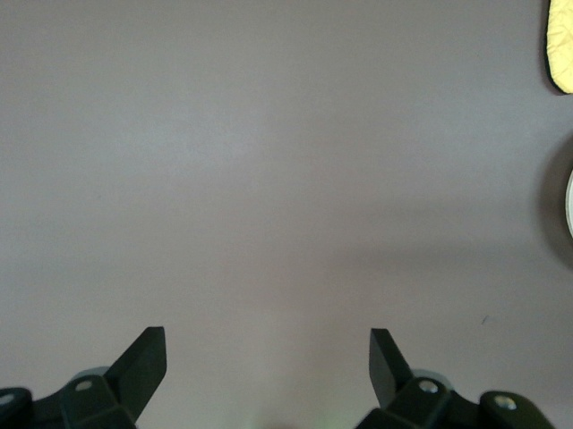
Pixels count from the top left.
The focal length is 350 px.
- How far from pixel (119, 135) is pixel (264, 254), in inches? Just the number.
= 13.5
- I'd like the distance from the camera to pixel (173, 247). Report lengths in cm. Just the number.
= 65.3
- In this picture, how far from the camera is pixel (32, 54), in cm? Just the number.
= 61.4
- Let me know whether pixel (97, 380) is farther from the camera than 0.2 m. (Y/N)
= N.
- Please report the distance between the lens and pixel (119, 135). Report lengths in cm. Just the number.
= 62.7
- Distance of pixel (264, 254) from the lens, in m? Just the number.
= 0.646
